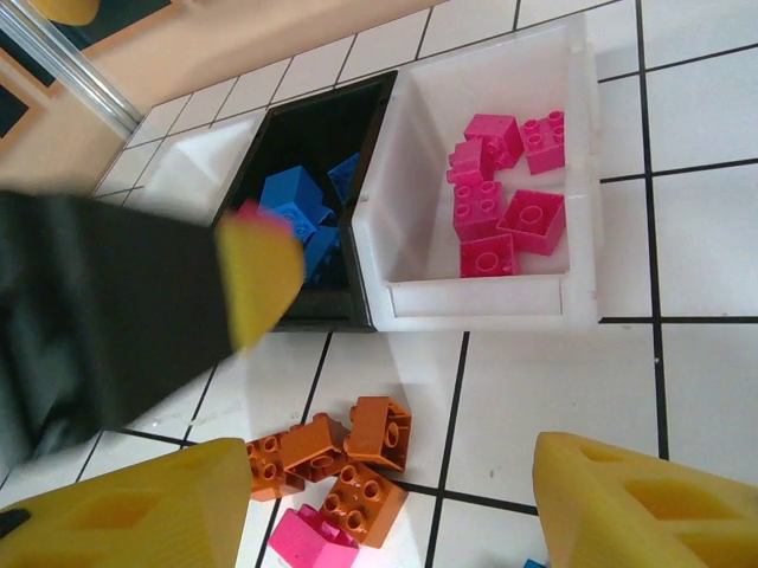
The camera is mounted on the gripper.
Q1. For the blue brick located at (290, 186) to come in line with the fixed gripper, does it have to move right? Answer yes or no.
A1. yes

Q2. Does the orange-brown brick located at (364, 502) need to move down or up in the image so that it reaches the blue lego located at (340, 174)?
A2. up

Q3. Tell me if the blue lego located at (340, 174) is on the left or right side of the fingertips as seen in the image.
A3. left

